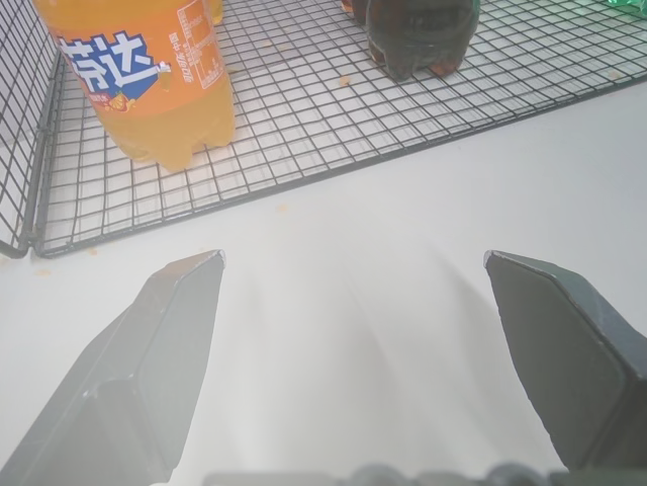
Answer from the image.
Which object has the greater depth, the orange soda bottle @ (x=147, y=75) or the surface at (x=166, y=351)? orange soda bottle @ (x=147, y=75)
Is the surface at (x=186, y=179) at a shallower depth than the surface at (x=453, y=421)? no
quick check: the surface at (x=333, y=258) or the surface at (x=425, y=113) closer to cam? surface at (x=333, y=258)
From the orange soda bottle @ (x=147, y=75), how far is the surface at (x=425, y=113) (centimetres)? 13.9
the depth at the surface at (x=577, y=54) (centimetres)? 24.9
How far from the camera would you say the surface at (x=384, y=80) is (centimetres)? 24.2
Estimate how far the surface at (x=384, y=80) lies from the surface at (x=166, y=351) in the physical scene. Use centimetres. 22.0
